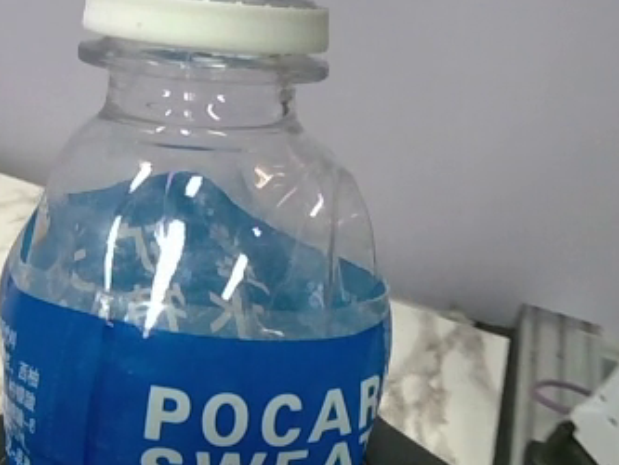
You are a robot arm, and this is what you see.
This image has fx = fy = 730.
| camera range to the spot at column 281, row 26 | 8.9cm |
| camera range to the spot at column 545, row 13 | 71.3cm |
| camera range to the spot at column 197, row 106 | 9.0cm |
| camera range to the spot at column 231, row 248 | 8.3cm |
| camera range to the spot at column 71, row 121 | 92.6cm |
